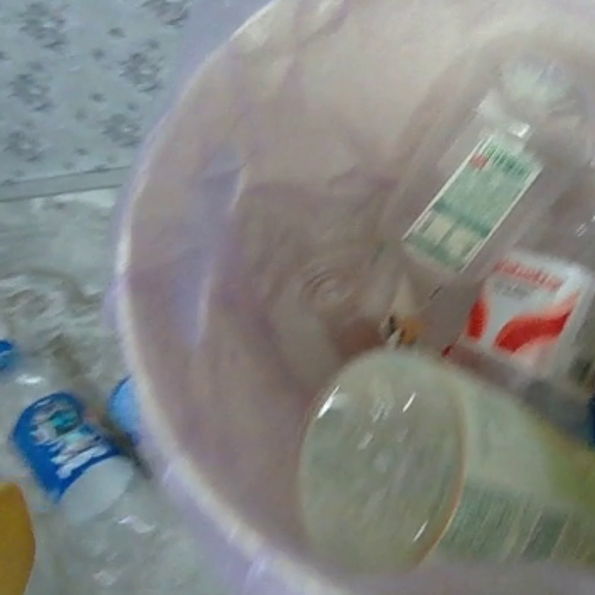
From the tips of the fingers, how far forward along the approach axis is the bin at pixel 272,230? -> Something like 19.6 centimetres.
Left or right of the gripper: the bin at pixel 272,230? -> I'm going with left.
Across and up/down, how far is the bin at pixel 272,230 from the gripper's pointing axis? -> It's 3.4 centimetres to the left and 3.7 centimetres down.
